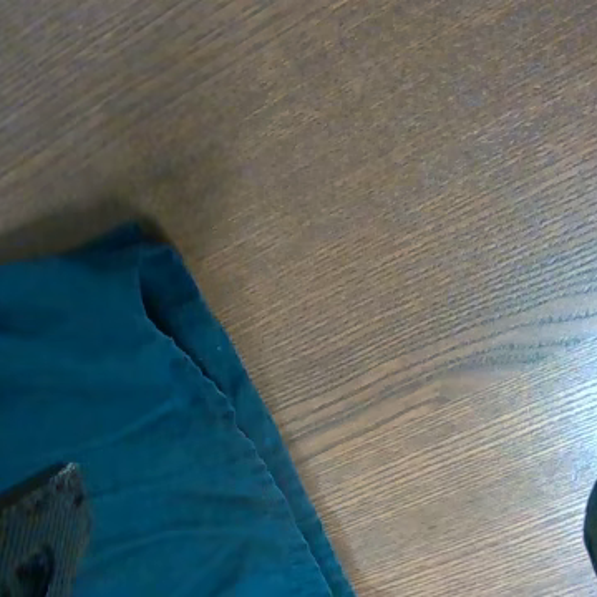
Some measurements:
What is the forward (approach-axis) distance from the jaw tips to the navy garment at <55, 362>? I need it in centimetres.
15.3 cm along the approach axis.

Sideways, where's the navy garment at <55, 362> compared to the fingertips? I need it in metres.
My estimate is 0.139 m to the left.

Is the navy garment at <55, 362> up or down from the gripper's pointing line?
It's down in the gripper's frame.

